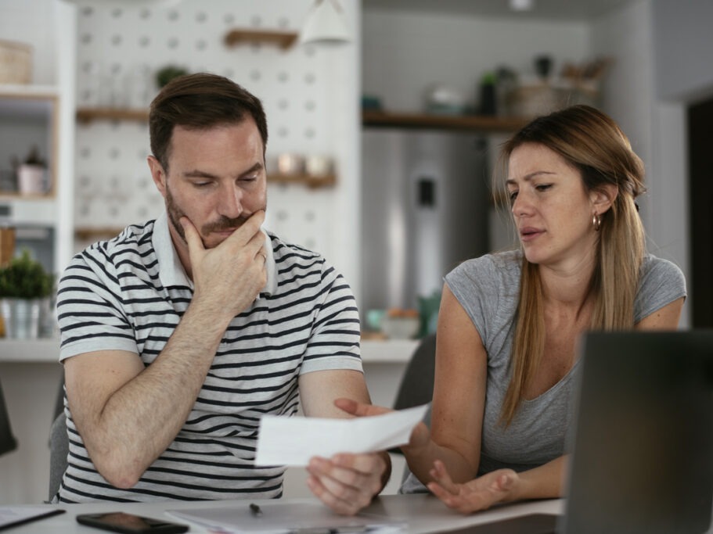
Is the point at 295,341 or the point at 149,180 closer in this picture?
the point at 295,341

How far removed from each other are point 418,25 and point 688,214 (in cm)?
194

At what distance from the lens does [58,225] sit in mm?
4742

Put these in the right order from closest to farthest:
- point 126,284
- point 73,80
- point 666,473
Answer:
point 666,473 < point 126,284 < point 73,80

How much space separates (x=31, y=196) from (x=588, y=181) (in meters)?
3.67

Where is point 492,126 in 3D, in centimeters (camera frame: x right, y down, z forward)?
(81, -83, 534)

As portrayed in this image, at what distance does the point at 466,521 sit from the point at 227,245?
0.64 meters

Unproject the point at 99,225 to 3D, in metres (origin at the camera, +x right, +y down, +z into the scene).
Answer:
(-1.35, -0.22, 4.73)

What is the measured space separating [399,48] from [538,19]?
0.91 metres

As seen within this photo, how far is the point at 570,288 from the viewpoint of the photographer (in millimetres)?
1713

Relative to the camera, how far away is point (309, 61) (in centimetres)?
501

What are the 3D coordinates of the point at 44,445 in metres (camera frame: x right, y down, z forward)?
(-0.94, 0.54, 2.73)

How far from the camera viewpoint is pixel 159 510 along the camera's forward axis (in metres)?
1.21

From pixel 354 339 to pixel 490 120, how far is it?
3865mm

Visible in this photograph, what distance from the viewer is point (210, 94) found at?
155cm

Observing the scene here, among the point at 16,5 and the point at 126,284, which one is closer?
the point at 126,284

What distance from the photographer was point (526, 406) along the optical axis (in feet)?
5.22

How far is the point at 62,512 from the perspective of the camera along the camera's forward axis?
3.91ft

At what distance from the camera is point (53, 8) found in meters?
4.93

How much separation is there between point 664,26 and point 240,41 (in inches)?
91.0

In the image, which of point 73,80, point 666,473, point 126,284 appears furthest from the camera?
point 73,80

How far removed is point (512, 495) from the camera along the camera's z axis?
128cm

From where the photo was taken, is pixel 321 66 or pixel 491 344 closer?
pixel 491 344
